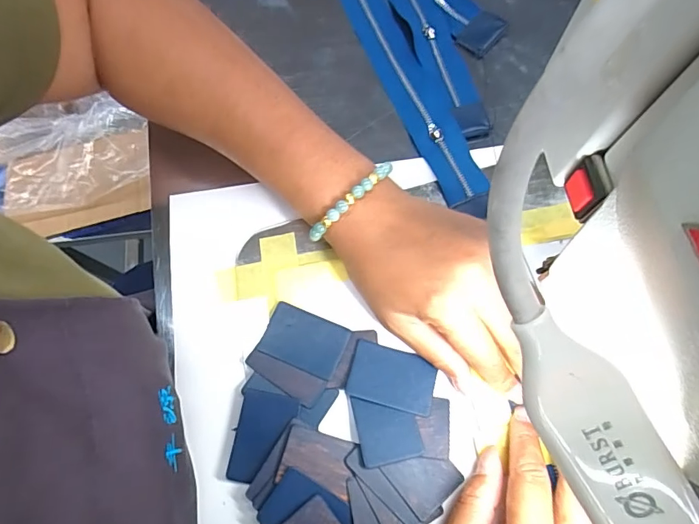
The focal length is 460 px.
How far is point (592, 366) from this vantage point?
0.125m

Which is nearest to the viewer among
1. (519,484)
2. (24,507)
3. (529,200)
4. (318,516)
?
(24,507)

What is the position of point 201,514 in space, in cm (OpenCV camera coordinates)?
(-8.6, 14.7, 26.8)

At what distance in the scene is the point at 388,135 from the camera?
0.334 m

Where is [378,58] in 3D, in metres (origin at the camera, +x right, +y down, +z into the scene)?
(0.022, -0.154, 0.348)

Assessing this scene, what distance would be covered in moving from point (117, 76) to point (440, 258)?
22.2 cm

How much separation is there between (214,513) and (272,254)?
160 mm

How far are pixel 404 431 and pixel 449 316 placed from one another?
0.262 ft

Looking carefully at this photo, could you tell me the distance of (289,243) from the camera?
315 mm

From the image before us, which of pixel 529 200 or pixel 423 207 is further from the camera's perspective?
pixel 529 200

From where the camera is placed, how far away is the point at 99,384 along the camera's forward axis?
0.187 m

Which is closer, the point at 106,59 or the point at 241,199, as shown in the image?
the point at 106,59

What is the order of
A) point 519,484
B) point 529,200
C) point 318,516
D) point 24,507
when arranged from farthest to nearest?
point 529,200
point 318,516
point 519,484
point 24,507

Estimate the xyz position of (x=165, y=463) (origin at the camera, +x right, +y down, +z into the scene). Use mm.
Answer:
(-83, 91, 209)

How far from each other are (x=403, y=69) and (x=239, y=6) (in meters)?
0.149

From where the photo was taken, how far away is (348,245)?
27.2cm

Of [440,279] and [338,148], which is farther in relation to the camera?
[338,148]

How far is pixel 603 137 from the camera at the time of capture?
0.153 m

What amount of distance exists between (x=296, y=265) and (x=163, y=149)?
158mm

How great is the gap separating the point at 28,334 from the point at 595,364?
0.192 m

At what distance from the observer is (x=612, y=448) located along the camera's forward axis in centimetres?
12.9

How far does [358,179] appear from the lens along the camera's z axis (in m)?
0.269

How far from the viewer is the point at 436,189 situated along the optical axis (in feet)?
1.052
